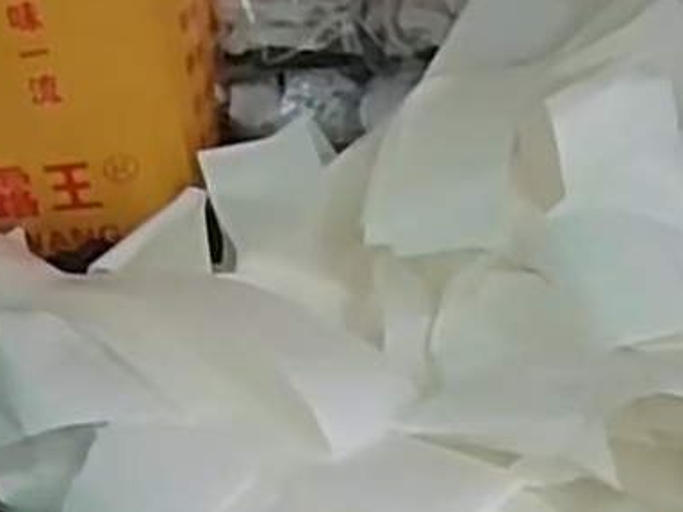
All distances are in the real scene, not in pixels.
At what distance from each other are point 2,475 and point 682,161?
12.82 inches

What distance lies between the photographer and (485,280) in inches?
24.26

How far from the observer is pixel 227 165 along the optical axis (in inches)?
28.06

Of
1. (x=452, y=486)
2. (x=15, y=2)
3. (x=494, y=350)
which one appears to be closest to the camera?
(x=452, y=486)

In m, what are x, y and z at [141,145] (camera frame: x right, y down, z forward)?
(-0.101, -0.056, 0.712)

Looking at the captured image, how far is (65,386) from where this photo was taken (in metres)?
0.543

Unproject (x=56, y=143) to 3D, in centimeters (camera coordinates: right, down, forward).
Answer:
(-14.3, -5.6, 70.6)

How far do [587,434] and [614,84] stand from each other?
188 millimetres

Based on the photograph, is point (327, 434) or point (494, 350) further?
point (494, 350)

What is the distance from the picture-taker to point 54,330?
557mm

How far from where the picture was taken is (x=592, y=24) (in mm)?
661

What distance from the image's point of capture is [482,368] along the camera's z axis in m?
0.583

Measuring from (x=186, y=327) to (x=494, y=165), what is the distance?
0.514ft

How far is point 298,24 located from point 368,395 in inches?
11.53

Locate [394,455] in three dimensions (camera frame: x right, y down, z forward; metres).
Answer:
(0.020, 0.076, 0.528)

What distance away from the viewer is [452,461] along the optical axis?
526 mm

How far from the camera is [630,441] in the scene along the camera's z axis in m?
0.536

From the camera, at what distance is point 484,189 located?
23.98 inches

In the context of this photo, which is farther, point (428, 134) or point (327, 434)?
point (428, 134)

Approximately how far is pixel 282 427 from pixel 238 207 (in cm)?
20.5

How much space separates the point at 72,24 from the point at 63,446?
22.8 cm

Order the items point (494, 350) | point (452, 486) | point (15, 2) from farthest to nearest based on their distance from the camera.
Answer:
point (15, 2), point (494, 350), point (452, 486)
